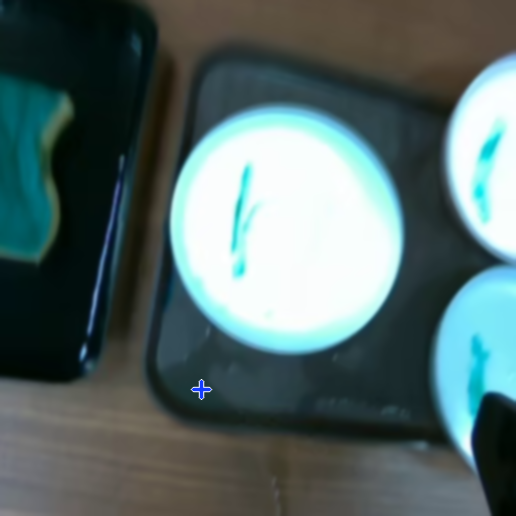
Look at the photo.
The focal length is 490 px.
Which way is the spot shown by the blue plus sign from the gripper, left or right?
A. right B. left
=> B.
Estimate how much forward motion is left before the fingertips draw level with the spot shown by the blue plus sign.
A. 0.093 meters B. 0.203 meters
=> B.
